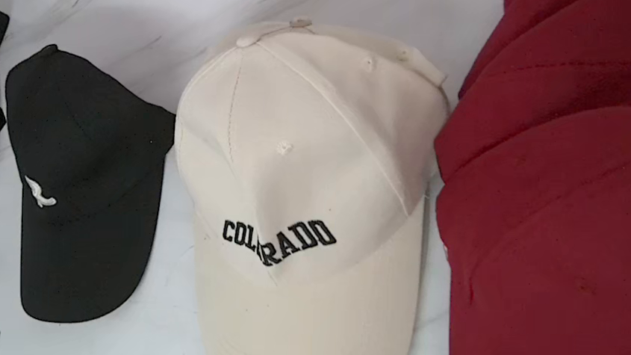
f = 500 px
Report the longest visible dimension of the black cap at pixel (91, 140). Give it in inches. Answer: 7.8
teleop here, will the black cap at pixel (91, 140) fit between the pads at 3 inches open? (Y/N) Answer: N
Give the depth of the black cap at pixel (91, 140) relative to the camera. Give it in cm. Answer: 39.3
